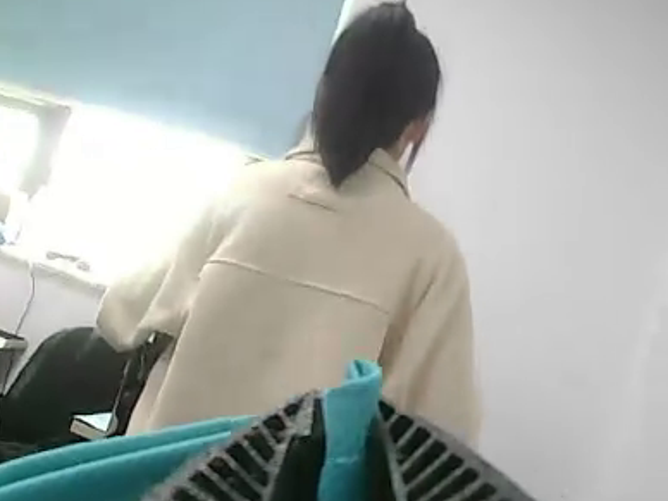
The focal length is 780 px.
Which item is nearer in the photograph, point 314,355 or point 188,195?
point 314,355

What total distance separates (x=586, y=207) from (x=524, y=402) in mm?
479

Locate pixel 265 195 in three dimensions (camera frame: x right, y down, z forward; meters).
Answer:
(-0.094, -0.077, 1.102)

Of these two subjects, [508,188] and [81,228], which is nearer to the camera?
[508,188]

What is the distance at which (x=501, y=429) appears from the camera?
1.796 m

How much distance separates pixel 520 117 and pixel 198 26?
106.4 cm

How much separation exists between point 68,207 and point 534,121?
144.3 cm

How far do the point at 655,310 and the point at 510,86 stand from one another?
640 millimetres

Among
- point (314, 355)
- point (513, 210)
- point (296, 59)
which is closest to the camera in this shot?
point (314, 355)

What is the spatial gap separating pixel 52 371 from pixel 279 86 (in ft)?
3.316

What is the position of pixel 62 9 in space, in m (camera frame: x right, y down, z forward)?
(-0.840, -0.749, 2.527)

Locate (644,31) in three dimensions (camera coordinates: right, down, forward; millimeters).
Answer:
(743, -523, 1845)

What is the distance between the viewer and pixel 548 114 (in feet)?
6.145

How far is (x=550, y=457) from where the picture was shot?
1749 mm

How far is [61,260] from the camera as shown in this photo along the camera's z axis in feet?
7.763

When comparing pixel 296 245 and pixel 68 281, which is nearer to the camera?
pixel 296 245

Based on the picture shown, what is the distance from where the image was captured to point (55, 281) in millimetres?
2356

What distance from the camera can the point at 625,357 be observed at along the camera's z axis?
1.726 m

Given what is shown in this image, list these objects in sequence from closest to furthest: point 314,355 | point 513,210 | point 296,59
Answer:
point 314,355 → point 513,210 → point 296,59

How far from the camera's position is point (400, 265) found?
42.65 inches

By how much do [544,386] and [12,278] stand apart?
5.197 ft

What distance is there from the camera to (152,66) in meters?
2.437

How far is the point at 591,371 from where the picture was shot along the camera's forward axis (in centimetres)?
174.5
